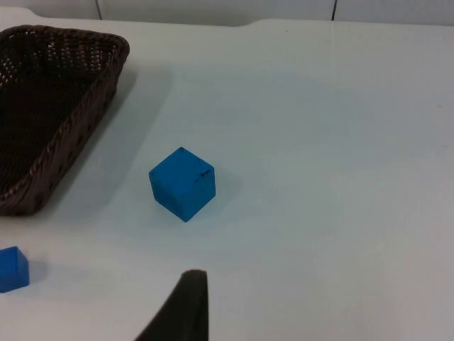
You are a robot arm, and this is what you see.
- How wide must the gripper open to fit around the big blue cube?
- Around 2.6 in.
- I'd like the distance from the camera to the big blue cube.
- Around 17.2 in.
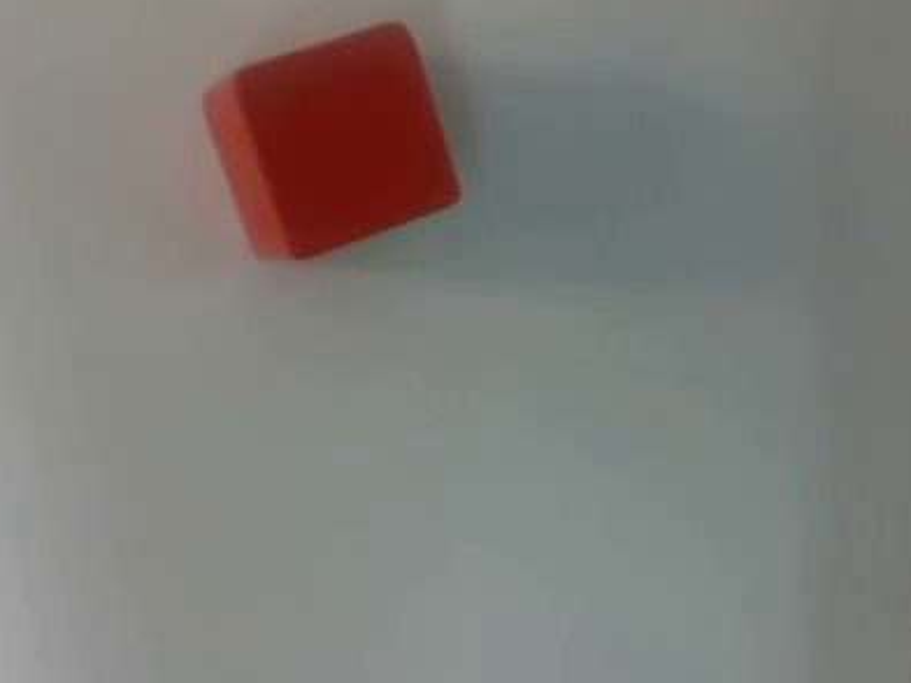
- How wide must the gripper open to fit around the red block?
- Around 1.4 in.
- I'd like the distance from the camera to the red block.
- Around 8.6 in.
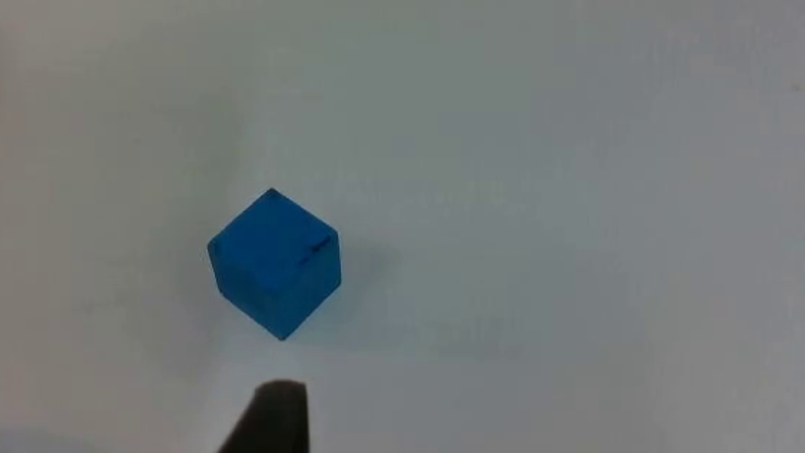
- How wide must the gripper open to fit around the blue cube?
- Around 2.6 in.
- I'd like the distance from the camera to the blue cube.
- Around 17.4 in.
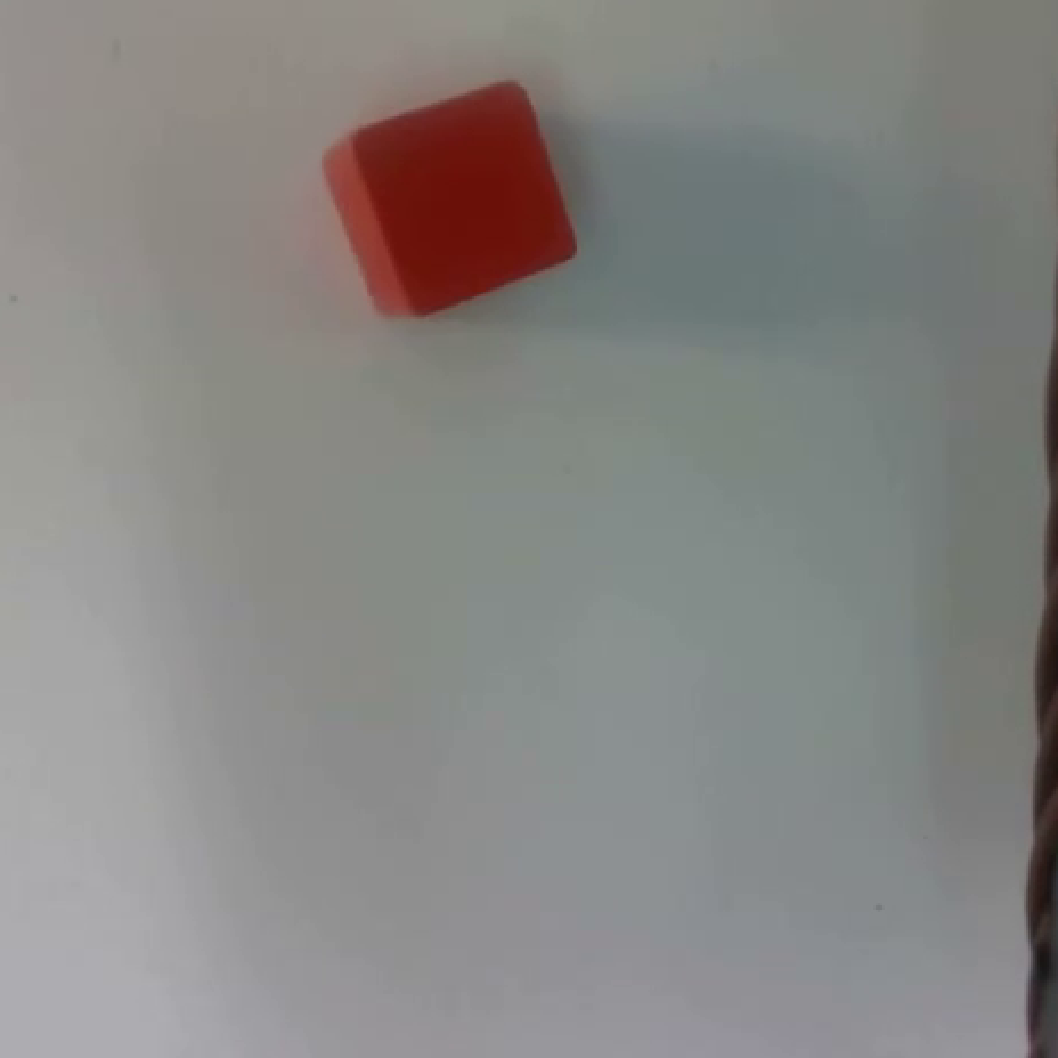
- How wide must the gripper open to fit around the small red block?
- Around 1.4 in.
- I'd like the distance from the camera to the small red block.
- Around 8.6 in.
